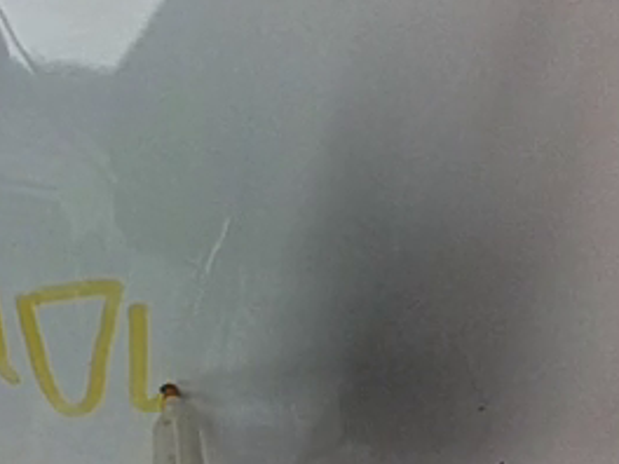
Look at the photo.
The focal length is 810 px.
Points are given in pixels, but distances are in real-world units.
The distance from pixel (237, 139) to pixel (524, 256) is 58 mm.
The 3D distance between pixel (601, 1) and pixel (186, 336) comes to 98 mm.
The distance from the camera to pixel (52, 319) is 149 mm.
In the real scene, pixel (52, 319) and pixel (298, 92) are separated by 64 mm, point to point.
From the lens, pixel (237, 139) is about 138 mm away.
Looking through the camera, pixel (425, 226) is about 146 mm away.
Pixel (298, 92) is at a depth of 136 mm.
